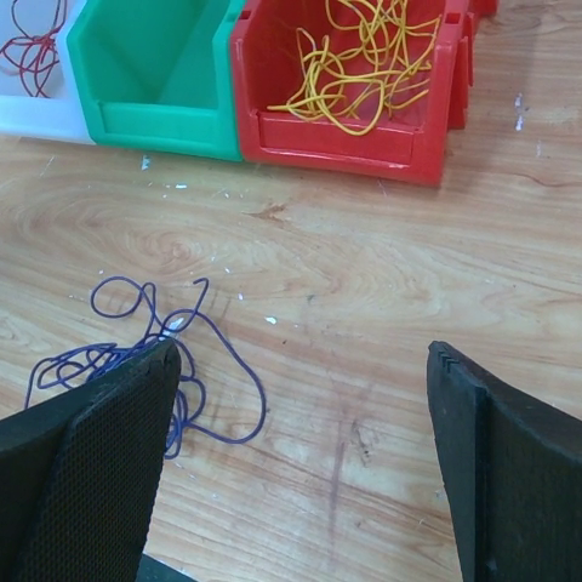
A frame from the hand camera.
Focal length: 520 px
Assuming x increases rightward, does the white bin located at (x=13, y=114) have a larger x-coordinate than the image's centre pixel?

No.

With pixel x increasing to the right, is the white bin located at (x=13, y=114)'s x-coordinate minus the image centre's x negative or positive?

Negative.

